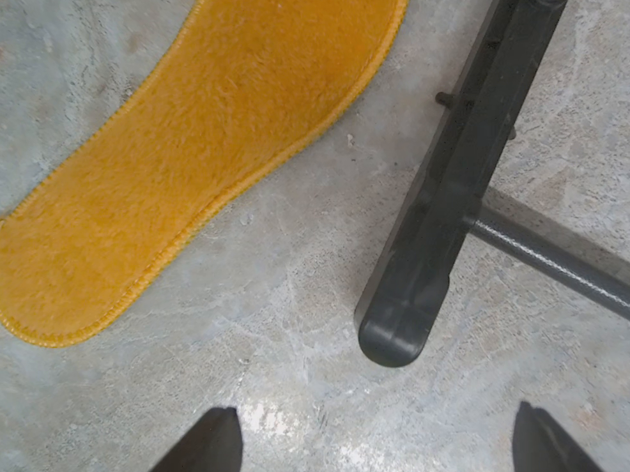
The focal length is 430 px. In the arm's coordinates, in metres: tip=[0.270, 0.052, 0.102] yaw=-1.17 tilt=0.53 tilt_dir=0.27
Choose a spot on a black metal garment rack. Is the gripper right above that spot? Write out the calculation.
Black metal garment rack: at (445, 175)
Going straight down, the gripper lands at: (365, 329)
Gap right in the picture ~ 0.031 m
Gap up in the picture ~ 0.056 m
Picture right, in the arm's axes = (cos(yaw), sin(yaw)) = (cos(-1.17), sin(-1.17)) = (0.390, -0.921)
Picture up, in the arm's axes = (-sin(yaw), cos(yaw)) = (0.921, 0.390)
Move = gap right * picture right + gap up * picture up = 0.031 * (0.390, -0.921) + 0.056 * (0.921, 0.390) = (0.064, -0.007) m
New position = tip + move = (0.270, 0.052) + (0.064, -0.007) = (0.334, 0.045) m
Distance to move = sqrt(0.064**2 + (-0.007)**2) = 0.064 m
Lined up (within 0.02 m)? 0.064 >= 0.02, so no
